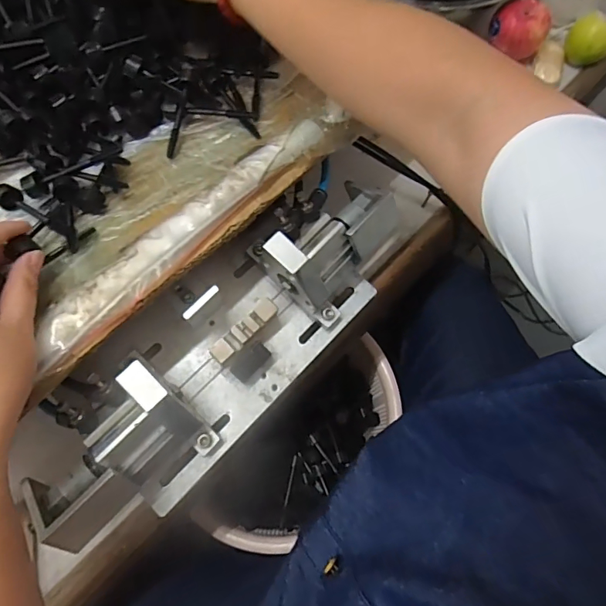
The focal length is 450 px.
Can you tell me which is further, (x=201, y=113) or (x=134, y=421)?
(x=201, y=113)

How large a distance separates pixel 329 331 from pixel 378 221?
11.5cm

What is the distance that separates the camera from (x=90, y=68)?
0.385m

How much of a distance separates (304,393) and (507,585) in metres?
0.404

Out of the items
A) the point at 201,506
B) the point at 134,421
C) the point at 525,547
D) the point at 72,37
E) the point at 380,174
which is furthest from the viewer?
the point at 201,506

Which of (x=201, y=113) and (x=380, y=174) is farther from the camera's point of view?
(x=380, y=174)

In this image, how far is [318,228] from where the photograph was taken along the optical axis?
0.396 metres

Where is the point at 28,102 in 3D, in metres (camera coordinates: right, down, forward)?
(-0.235, -0.173, 0.376)

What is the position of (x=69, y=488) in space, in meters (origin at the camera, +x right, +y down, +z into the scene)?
(-0.174, 0.136, 0.347)

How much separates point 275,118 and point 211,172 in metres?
0.082

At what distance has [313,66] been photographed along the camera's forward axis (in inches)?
13.03

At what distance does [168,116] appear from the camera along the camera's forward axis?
0.396 m

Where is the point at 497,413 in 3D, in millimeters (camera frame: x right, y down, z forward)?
(95, 53, 224)

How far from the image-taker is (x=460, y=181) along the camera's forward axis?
276 mm

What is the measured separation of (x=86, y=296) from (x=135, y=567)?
0.369 meters

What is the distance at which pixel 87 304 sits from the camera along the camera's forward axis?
0.317 meters

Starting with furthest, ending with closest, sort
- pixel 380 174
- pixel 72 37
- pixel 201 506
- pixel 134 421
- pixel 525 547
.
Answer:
pixel 201 506 > pixel 380 174 > pixel 72 37 > pixel 134 421 > pixel 525 547

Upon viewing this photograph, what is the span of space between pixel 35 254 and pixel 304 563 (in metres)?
0.274

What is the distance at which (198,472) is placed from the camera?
1.309 feet

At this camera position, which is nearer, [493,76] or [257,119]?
[493,76]

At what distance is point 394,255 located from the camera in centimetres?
48.6

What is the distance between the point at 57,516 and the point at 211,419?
130 mm

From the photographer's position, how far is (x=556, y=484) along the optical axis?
203mm
